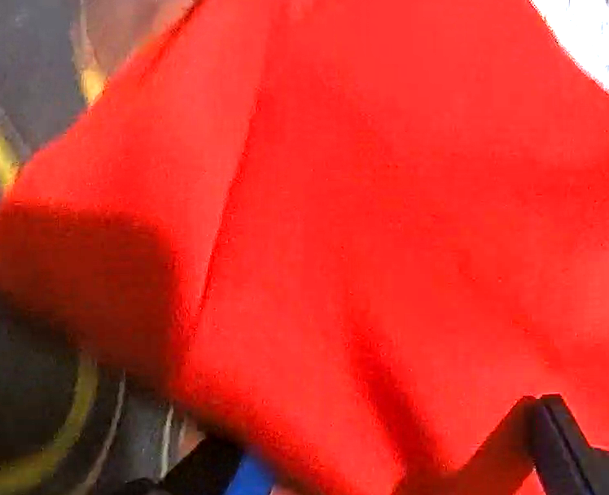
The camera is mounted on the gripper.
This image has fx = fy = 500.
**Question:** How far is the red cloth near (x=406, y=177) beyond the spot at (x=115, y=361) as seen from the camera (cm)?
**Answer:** 4.2 centimeters

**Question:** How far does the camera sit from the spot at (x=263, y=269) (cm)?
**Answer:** 10.0 centimeters

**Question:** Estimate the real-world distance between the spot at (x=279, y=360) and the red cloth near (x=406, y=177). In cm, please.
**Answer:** 6.2 centimeters

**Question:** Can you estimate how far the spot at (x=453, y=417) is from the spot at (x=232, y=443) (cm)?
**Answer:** 4.9 centimeters

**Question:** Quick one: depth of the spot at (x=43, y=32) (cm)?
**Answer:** 9.2 centimeters

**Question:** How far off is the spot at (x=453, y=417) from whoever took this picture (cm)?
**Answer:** 10.4 centimeters

